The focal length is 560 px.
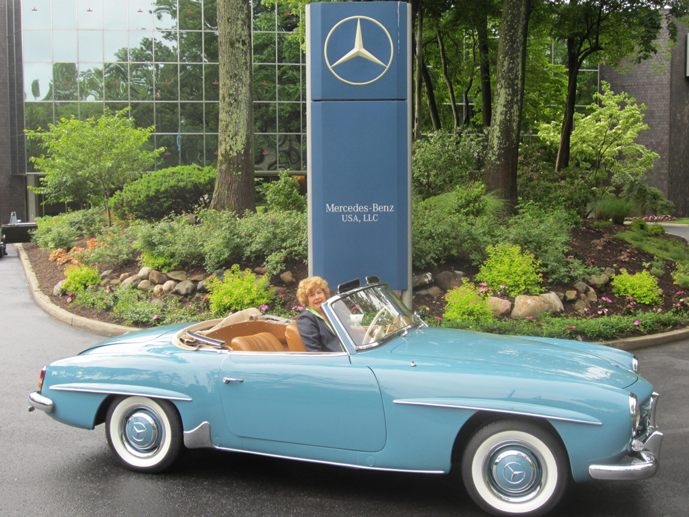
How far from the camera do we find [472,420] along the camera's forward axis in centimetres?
339

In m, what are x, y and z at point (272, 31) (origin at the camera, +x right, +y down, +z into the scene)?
(-3.65, -11.57, 28.72)

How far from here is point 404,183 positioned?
7.20 m

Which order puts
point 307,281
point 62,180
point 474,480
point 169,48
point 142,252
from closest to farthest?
1. point 474,480
2. point 307,281
3. point 142,252
4. point 62,180
5. point 169,48

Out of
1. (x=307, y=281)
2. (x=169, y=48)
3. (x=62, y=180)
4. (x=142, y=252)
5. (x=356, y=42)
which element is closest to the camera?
(x=307, y=281)

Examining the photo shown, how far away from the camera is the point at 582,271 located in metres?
9.28

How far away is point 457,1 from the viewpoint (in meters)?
18.9

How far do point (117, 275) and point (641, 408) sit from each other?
31.9 feet

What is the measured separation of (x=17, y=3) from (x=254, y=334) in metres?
34.0

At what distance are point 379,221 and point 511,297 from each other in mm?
2801

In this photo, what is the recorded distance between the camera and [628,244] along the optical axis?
38.2ft

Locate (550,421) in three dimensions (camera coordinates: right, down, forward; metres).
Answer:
(1.15, 0.91, 3.14)

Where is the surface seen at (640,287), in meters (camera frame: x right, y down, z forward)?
(4.70, 0.47, 8.96)

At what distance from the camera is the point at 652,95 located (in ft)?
105

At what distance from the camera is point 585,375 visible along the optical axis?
133 inches

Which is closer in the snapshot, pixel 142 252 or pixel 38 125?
pixel 142 252

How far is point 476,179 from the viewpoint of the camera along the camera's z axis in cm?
1377

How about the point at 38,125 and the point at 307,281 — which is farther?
the point at 38,125

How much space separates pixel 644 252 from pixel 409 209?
257 inches

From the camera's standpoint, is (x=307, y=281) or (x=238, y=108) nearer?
(x=307, y=281)

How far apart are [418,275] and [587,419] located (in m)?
6.13

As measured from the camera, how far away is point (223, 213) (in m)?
10.8

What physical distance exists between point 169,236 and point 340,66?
205 inches
